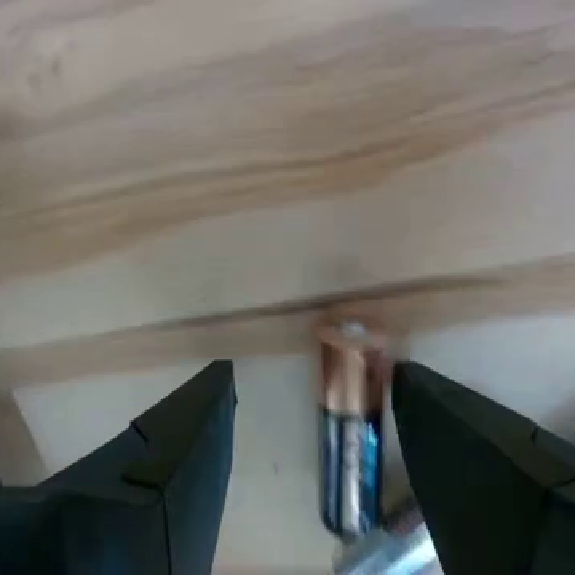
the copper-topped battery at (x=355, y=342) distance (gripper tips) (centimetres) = 1.3
